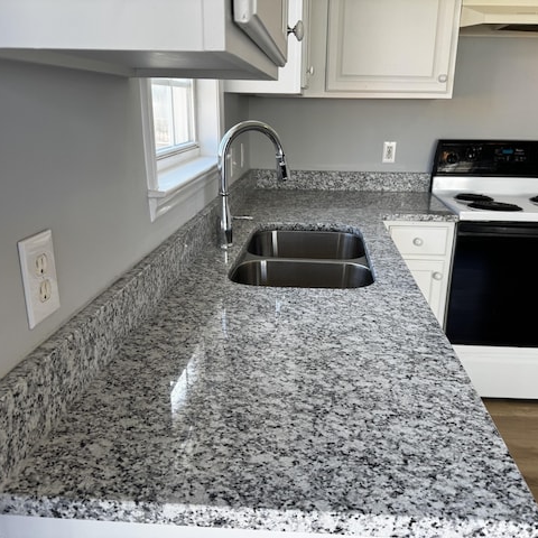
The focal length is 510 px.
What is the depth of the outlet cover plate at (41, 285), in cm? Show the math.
Endpoints: (32, 235), (45, 318)
Physical size ≈ 11.6 cm
Size in pixels = √((45 − 32)² + (318 − 235)²) = 84 px
Depth = focal length × physical size / size in pixels = 510 × 11.6 / 84 = 70.4 cm
